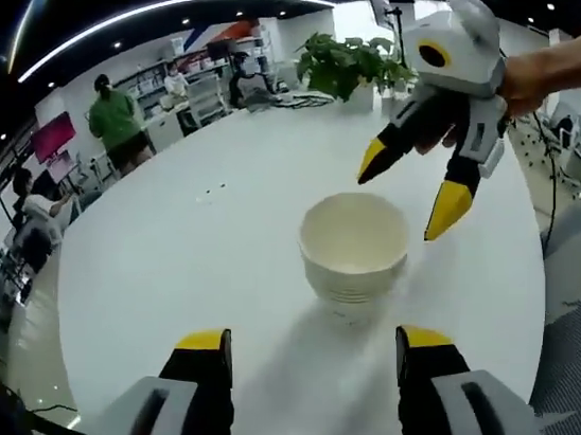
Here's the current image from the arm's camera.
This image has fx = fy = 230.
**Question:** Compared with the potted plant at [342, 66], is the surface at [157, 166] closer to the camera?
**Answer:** no

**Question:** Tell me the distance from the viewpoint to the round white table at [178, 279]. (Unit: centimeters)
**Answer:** It's 28.9 centimeters away.

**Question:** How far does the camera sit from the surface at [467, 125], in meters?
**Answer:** About 0.127 meters.

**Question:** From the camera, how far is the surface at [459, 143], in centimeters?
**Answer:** Somewhere near 13.4 centimeters.

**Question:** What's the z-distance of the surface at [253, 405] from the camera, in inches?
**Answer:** It's about 6.0 inches away.

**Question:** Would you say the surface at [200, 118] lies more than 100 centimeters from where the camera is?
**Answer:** yes

